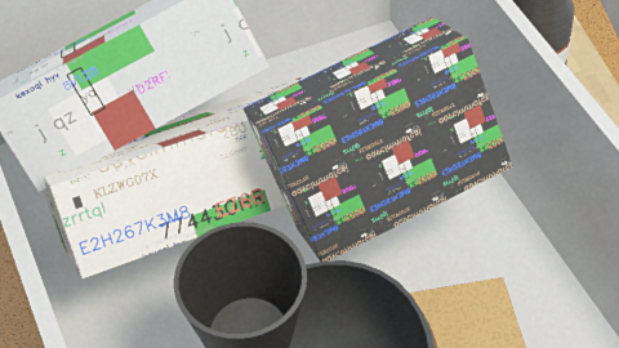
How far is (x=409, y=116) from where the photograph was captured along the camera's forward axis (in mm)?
827

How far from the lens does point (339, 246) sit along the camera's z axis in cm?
84.6

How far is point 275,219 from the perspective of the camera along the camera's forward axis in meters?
1.008

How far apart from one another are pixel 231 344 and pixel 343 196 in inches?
5.38

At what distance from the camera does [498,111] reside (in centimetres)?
99.0

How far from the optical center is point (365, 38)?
1.146 meters

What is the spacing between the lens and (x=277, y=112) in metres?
0.828

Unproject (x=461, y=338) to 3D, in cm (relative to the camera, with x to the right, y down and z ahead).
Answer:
(10.9, 11.8, 88.2)

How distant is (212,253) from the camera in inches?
31.39

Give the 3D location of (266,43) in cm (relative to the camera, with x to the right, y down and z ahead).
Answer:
(-3.9, -11.8, 111.6)

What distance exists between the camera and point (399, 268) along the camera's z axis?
97.0 centimetres

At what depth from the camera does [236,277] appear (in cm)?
82.4

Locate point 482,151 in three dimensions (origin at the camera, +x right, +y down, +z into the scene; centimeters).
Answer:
(12.1, -1.6, 85.2)

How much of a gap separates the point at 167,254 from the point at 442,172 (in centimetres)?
25.7
